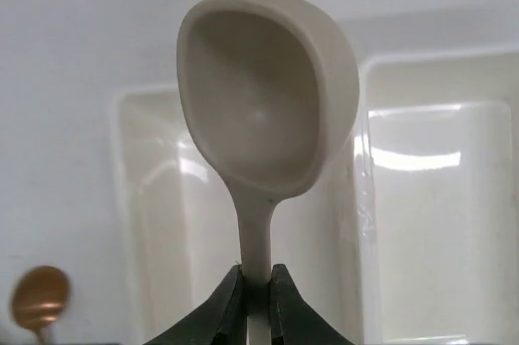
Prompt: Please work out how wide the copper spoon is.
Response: About 4.3 cm, judging by the image.

